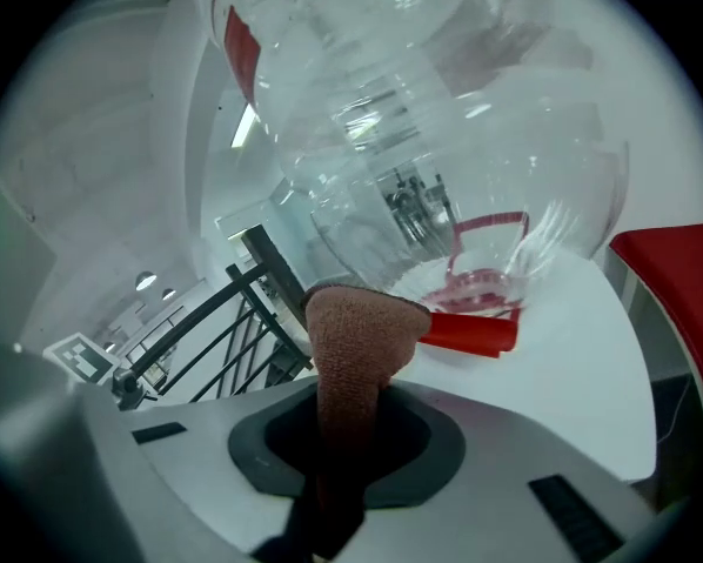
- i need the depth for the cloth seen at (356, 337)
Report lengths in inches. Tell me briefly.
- From where the picture was taken, the cloth seen at (356, 337) is about 3 in away.
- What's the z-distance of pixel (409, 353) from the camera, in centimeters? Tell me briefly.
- Relative to the camera, pixel (409, 353) sits at a depth of 9 cm.
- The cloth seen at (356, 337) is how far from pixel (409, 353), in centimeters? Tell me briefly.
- The segment joining pixel (409, 353) and the cloth seen at (356, 337) has a length of 3 cm.
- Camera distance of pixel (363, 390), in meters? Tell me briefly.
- Pixel (363, 390) appears at a camera distance of 0.07 m.
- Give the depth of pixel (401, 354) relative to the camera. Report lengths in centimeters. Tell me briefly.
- From the viewpoint of this photo, pixel (401, 354) is 8 cm away.
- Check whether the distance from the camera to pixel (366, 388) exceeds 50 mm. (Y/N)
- Y
